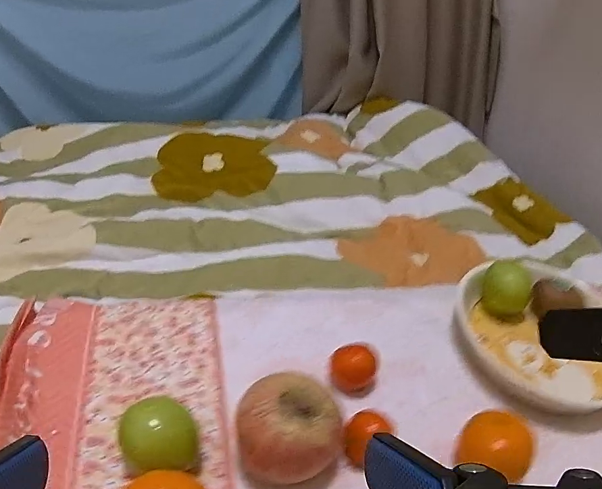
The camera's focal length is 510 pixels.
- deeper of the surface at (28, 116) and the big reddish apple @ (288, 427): The surface at (28, 116)
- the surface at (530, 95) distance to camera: 1.370 m
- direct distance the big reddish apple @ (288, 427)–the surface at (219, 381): 0.117 m
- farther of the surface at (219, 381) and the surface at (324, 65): The surface at (324, 65)
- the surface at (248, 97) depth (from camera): 1.597 m
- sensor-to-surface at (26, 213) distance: 0.900 m
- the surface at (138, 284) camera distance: 0.786 m
